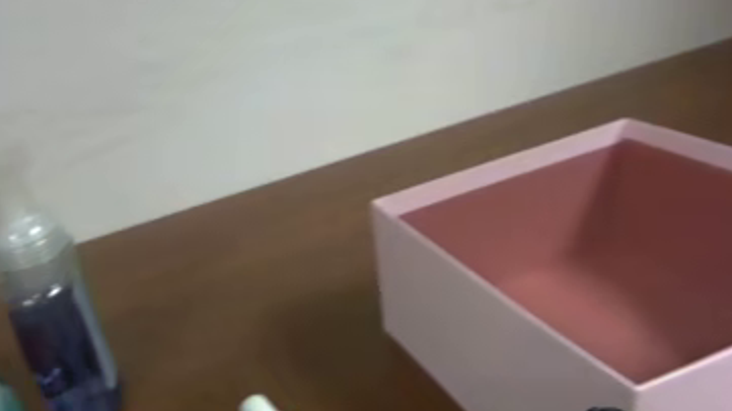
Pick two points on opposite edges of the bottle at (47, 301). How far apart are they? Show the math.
Actual size ≈ 4.2 cm
Endpoints: (8, 315), (85, 289)
Apparent size = √((85 - 8)² + (315 - 289)²) = 81 px
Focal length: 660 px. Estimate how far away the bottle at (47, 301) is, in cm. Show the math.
Depth = focal length · actual size / apparent size = 660 · 4.2 / 81 = 34.2 cm
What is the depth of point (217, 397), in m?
0.391
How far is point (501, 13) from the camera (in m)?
0.708
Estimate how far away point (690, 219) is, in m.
0.397
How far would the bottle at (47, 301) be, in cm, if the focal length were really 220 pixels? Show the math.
Depth = focal length · actual size / apparent size = 220 · 4.2 / 81 = 11.4 cm
